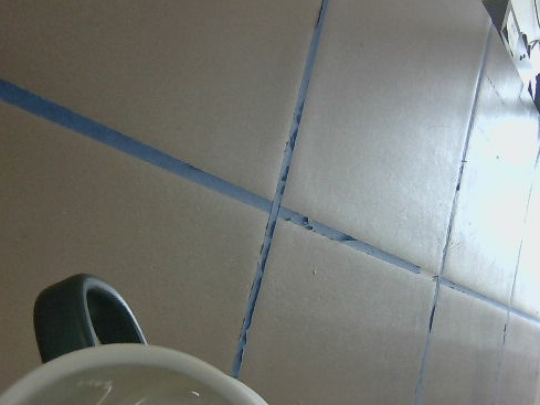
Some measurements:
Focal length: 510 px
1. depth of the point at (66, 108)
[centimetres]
28.4 cm.
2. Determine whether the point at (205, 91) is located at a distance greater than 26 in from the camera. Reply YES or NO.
NO.
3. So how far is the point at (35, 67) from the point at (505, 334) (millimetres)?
1012 mm.
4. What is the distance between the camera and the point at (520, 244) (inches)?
41.0 in.
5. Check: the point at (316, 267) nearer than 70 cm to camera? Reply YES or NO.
YES.
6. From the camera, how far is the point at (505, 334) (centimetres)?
102.1 cm.
